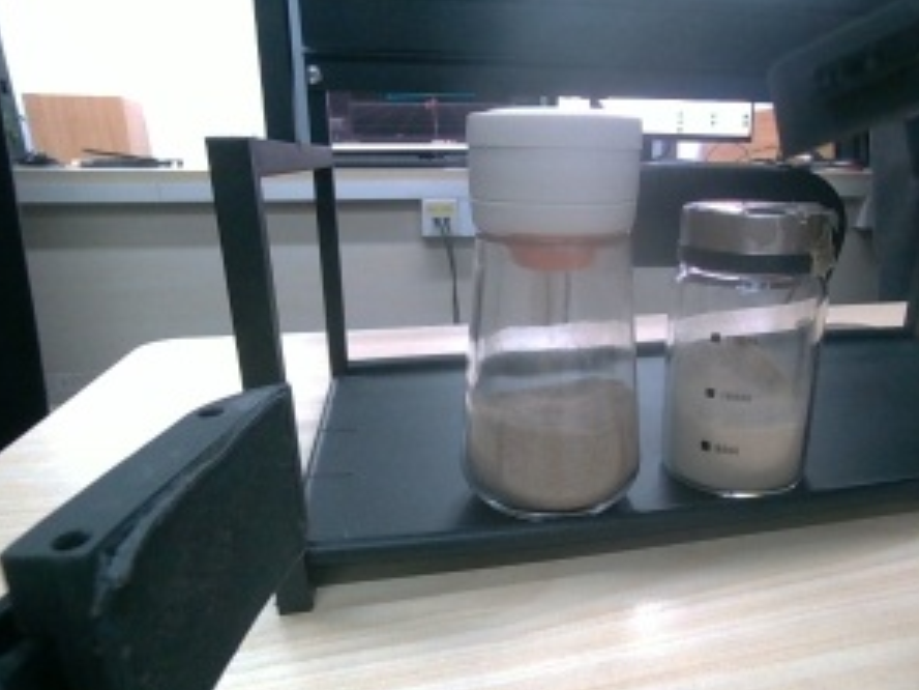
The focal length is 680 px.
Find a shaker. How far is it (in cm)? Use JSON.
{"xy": [746, 346], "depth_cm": 28.7}
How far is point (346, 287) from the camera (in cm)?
176.3
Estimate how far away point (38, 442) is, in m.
0.395
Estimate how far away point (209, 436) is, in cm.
7.6
